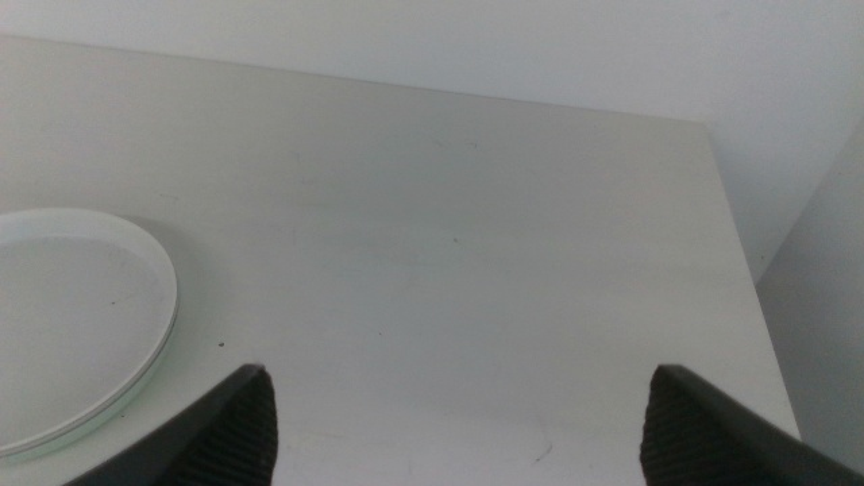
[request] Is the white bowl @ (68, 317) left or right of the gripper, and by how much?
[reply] 9.7 in to the left.
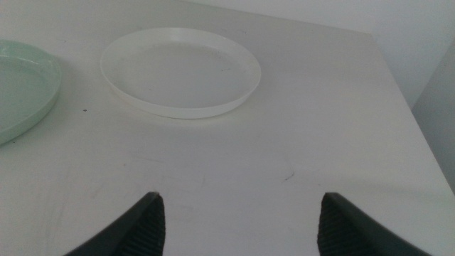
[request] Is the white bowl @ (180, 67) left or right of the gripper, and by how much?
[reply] 2.7 in to the left.
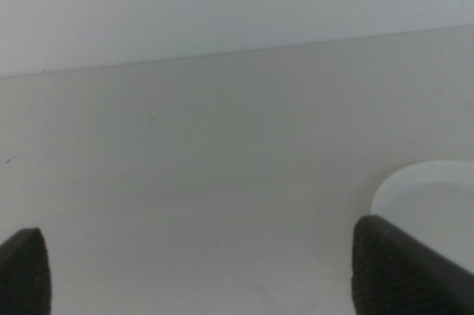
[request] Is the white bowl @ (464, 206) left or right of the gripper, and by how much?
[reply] 10.1 in to the right.
